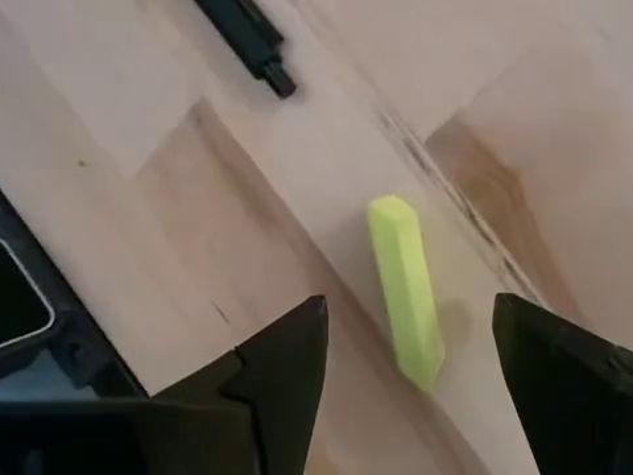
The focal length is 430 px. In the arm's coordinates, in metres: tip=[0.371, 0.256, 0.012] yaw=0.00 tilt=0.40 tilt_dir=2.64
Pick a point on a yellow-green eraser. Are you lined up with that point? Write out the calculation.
Yellow-green eraser: pixel (406, 290)
Spot straight below the gripper: (422, 304)
Error right in the picture ≈ -0.004 m
Error up in the picture ≈ 0.004 m
Picture right, in the arm's axes = (cos(yaw), sin(yaw)) = (cos(0.00), sin(0.00)) = (1.000, 0.000)
Picture up, in the arm's axes = (-sin(yaw), cos(yaw)) = (0.000, 1.000)
Move = error right * picture right + error up * picture up = -0.004 * (1.000, 0.000) + 0.004 * (0.000, 1.000) = (-0.004, 0.004) m
New position = tip + move = (0.371, 0.256) + (-0.004, 0.004) = (0.367, 0.260) m
Distance to move = sqrt((-0.004)^2 + 0.004^2) = 0.006 m
Lined up (within 0.02 m)? 0.006 < 0.02, so yes
